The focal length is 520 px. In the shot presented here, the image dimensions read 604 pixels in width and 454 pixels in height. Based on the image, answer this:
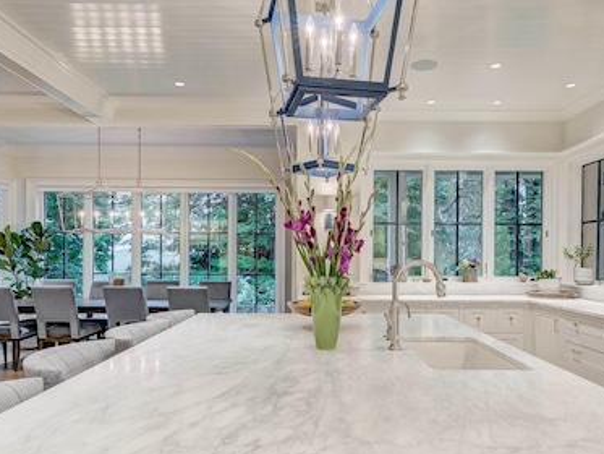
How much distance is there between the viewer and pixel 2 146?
7.88 meters

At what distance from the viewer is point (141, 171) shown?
7983 millimetres

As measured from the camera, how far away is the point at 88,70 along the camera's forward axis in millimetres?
4653

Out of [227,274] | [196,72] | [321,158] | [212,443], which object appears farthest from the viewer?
[227,274]

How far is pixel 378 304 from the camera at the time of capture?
195 inches

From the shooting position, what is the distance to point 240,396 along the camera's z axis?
4.37ft

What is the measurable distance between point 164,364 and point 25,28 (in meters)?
3.13

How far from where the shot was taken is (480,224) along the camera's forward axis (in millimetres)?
5595

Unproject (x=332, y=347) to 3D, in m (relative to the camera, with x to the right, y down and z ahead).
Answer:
(0.12, 0.46, 1.96)

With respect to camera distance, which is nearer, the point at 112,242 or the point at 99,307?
the point at 99,307

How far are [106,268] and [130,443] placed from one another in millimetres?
7661

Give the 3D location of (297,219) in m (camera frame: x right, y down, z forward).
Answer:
(-0.02, -0.02, 1.89)

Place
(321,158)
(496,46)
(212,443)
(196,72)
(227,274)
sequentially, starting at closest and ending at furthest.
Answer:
(212,443) < (321,158) < (496,46) < (196,72) < (227,274)

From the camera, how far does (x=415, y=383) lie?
143 centimetres

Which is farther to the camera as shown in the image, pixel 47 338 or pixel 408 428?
pixel 47 338

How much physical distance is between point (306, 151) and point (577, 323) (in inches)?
118

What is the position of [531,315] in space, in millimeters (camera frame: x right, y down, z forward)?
(2169, 834, 4763)

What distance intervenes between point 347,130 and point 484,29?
80.8 inches

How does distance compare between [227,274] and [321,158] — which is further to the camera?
[227,274]

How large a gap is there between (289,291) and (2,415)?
267 inches

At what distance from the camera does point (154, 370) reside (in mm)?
1652

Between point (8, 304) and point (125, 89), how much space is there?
258cm

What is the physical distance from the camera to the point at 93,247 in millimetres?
8176
